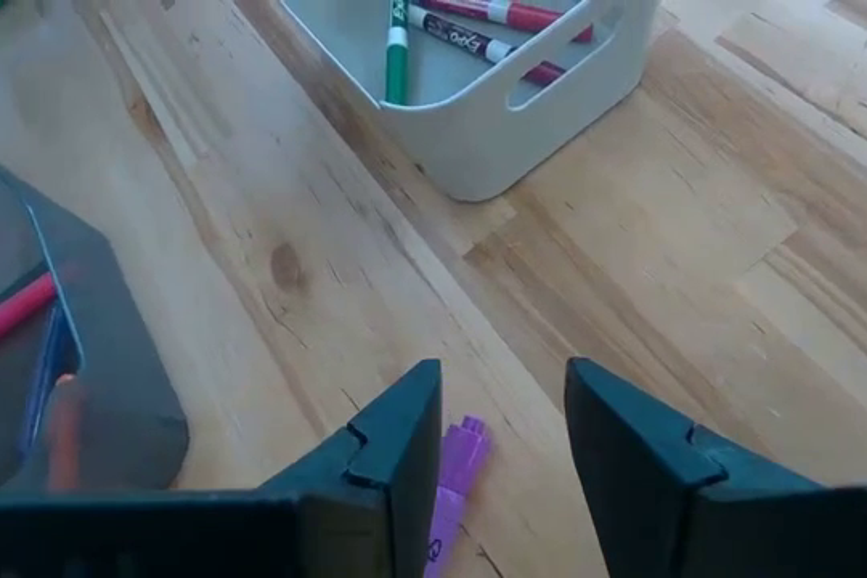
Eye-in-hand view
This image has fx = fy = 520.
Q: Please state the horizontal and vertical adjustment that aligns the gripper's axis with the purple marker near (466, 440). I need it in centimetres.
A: 0.8 cm left, 7.3 cm down
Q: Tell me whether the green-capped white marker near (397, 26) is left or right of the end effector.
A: Left
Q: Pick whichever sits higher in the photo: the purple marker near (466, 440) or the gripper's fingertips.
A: The gripper's fingertips
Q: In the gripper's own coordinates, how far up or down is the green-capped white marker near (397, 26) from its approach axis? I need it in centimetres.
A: 9.2 cm up
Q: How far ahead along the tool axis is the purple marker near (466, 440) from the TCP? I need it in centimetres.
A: 7.8 cm
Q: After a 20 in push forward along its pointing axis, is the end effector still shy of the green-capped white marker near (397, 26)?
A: No
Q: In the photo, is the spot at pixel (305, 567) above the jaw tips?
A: No
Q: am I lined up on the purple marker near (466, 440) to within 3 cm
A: No
